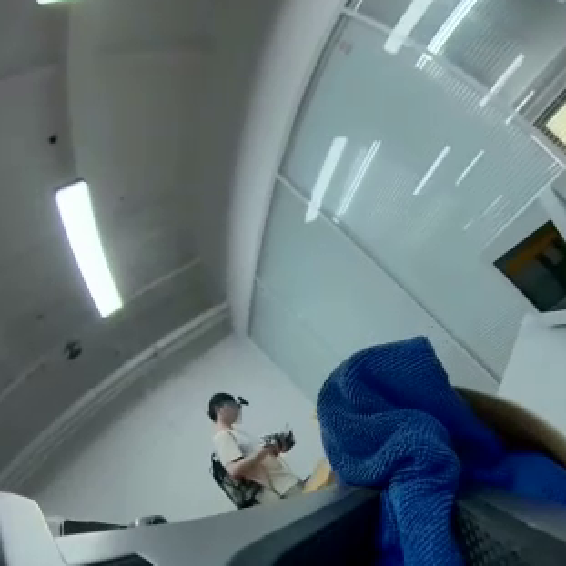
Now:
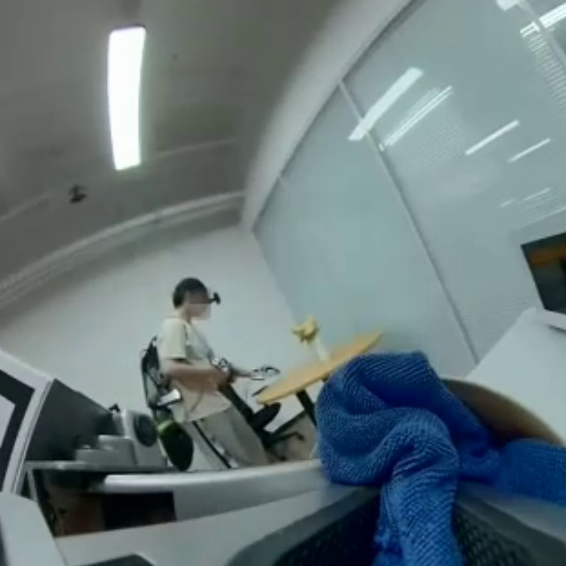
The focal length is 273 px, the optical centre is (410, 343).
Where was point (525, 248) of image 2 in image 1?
[497, 264]
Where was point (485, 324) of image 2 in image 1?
[492, 345]
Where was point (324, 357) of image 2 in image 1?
hidden
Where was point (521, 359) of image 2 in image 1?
[538, 369]
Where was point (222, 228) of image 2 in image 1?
[219, 341]
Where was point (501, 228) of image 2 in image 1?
[471, 250]
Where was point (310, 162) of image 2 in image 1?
[278, 255]
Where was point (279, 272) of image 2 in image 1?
[285, 364]
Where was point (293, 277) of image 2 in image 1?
[300, 364]
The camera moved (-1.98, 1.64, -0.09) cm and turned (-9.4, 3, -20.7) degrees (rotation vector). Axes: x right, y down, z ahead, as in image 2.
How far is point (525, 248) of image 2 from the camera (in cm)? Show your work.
In image 1: (497, 264)
Lens distortion: too large to triangulate
Estimated depth ~ 55.9 cm
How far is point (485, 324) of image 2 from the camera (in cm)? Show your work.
In image 1: (492, 345)
Lens distortion: small
Without the rotation = (492, 345) rotated by (9.4, -3, 20.7) degrees = (479, 327)
Parallax in x = 479 - 485 = -6 px, too small to triangulate
Estimated depth ~ 157.0 cm
